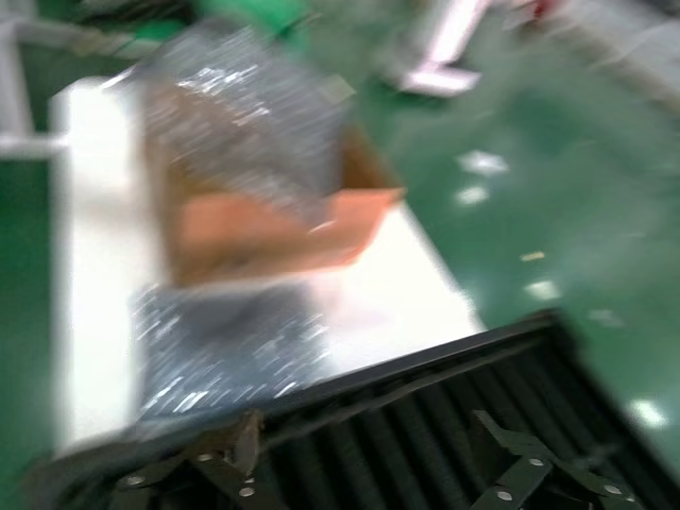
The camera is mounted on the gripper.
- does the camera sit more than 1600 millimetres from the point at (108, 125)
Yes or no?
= No.
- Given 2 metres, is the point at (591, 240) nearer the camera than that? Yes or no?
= No.
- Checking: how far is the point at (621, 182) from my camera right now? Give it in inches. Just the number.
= 138.5
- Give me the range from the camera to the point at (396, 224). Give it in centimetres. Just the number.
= 83.0
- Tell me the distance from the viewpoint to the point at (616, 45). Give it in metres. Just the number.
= 5.778
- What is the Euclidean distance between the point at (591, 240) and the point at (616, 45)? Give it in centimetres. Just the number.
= 481.0
